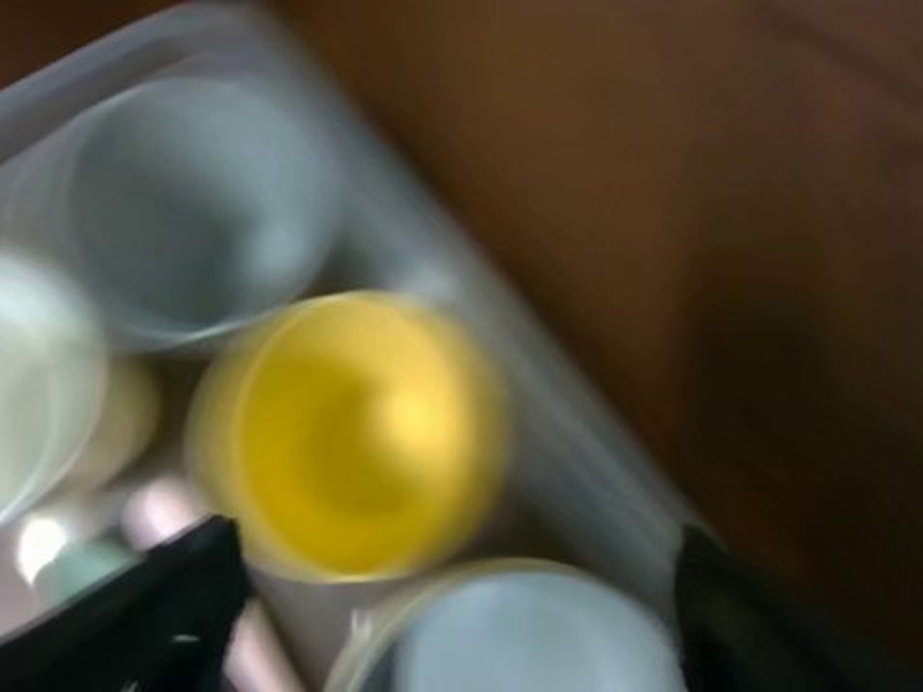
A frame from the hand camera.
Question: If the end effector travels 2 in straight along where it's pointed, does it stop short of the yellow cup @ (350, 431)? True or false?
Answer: true

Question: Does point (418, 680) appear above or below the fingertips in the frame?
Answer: below

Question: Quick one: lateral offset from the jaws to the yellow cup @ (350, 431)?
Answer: 29 mm left

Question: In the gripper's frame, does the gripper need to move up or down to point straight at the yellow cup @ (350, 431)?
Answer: down

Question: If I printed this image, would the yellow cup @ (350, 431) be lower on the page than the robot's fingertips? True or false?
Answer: false

